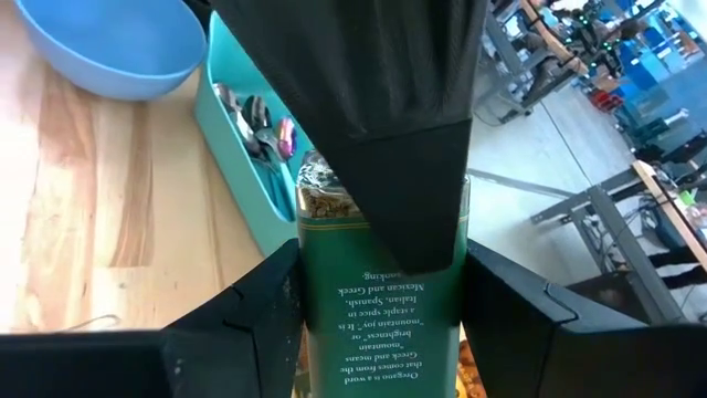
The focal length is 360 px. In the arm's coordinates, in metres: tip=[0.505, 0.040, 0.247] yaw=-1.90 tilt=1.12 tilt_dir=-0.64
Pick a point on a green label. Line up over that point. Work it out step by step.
Green label: pixel (381, 321)
Going straight down, the gripper lands at: (191, 391)
Gap right in the image ≈ -0.007 m, ignoring height (the point only appears right of the landing spot because of the viewpoint)
Gap up in the image ≈ -0.023 m, ignoring height (the point only appears above the landing spot because of the viewpoint)
Image right, in the arm's axes = (cos(yaw), sin(yaw)) = (cos(-1.90), sin(-1.90)) = (-0.323, -0.946)
Image up, in the arm's axes = (-sin(yaw), cos(yaw)) = (0.946, -0.323)
Move = gap right × image right + gap up × image up = -0.007 × (-0.323, -0.946) + (-0.023) × (0.946, -0.323) = (-0.019, 0.014) m
Goal = tip + move = (0.505, 0.040) + (-0.019, 0.014) = (0.486, 0.054) m
Length of the move = √((-0.019)² + 0.014²) = 0.024 m
Lined up already (within 0.02 m)? 0.024 ≥ 0.02, so no
